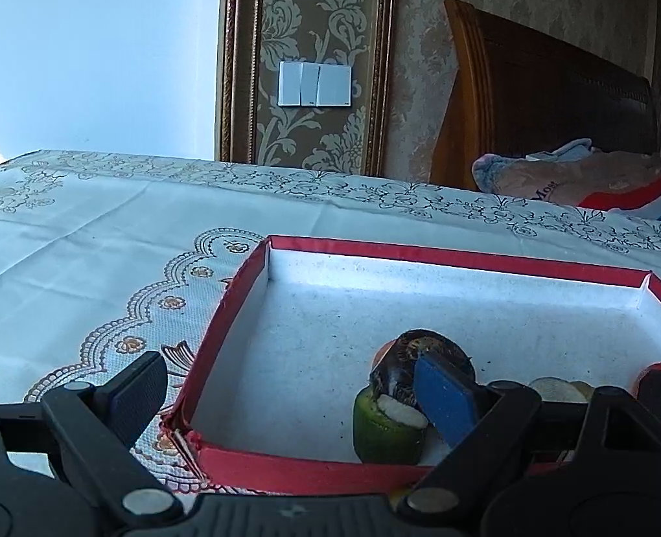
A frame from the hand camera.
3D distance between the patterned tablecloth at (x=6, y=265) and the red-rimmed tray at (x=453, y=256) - 0.343 meters
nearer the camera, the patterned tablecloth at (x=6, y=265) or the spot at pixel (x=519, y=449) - the spot at pixel (x=519, y=449)
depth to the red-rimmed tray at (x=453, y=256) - 0.341 meters
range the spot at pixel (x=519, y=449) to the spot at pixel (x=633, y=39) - 2.706 meters
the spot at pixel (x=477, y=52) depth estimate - 1.130 meters
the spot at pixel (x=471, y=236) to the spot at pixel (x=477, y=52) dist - 0.867 meters
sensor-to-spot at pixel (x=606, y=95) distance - 1.685 meters
